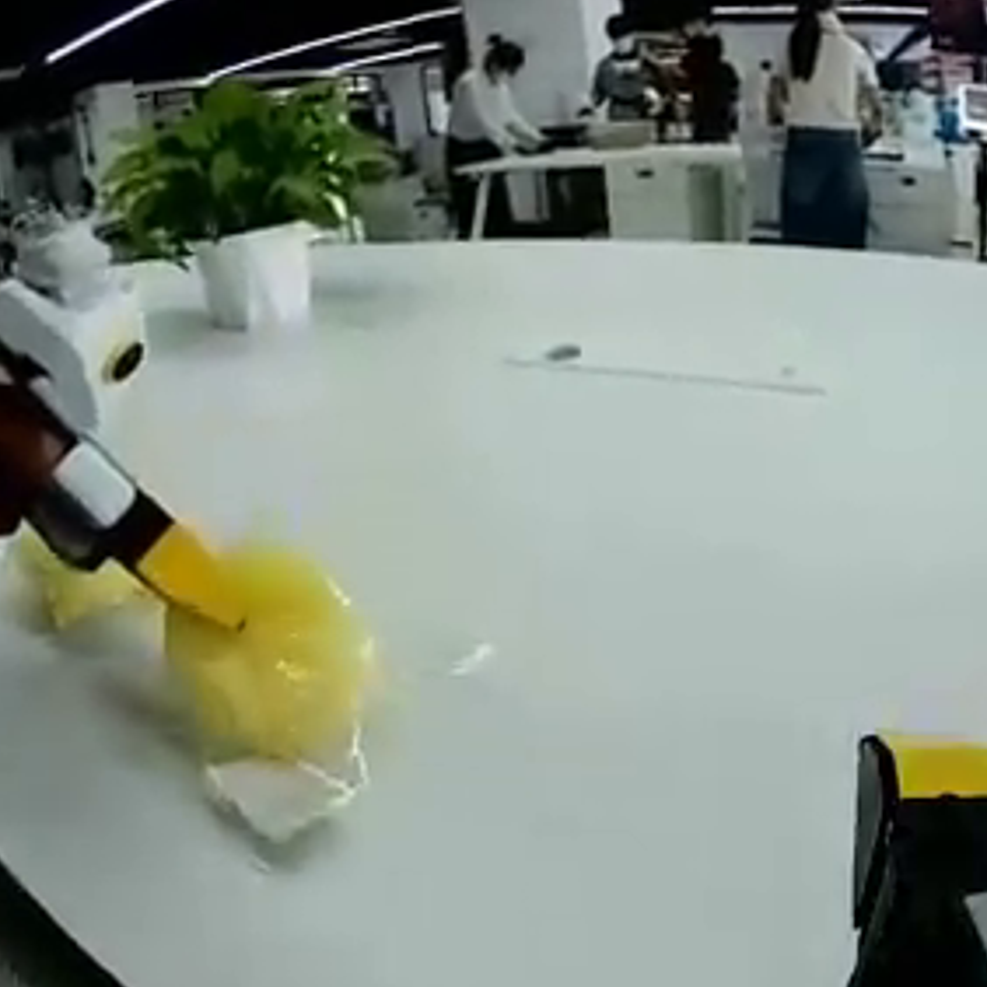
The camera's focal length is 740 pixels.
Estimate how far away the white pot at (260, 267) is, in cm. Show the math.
Actual size ≈ 13.3 cm
Opposite edges: (208, 290), (308, 270)
Size in pixels = √((308 − 208)² + (290 − 270)²) = 102 px
Distance = focal length × actual size / size in pixels = 740 × 13.3 / 102 = 96.5 cm
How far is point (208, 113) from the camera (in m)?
0.82
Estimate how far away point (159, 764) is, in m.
0.27
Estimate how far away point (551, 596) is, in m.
0.35
